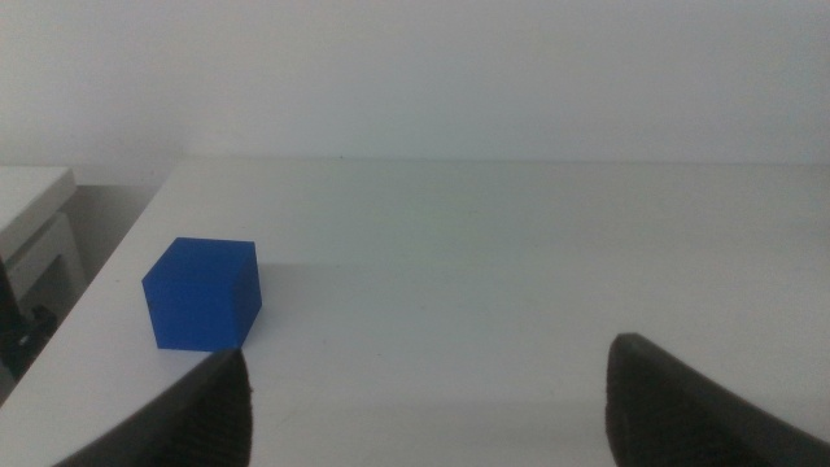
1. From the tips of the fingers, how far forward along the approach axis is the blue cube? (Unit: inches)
8.2 inches
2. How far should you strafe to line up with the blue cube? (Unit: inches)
left: 5.1 inches
